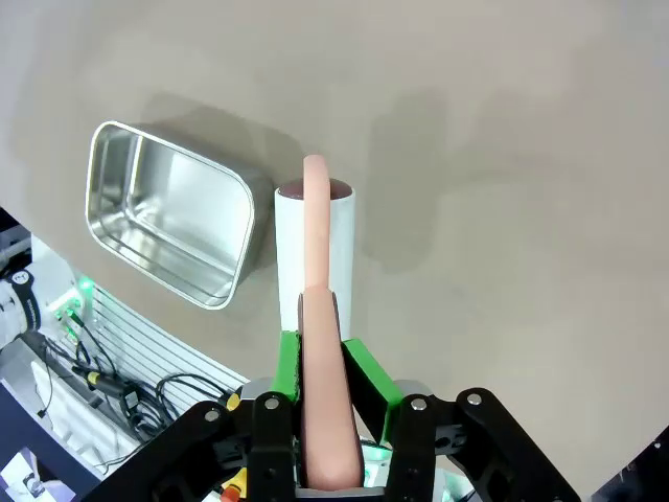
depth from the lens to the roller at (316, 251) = 16.5 cm
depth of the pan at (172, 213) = 36.0 cm
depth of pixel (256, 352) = 39.2 cm
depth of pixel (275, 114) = 29.6 cm
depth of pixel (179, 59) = 29.9 cm
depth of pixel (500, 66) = 23.5 cm
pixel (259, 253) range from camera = 34.6 cm
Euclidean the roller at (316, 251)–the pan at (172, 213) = 25.4 cm
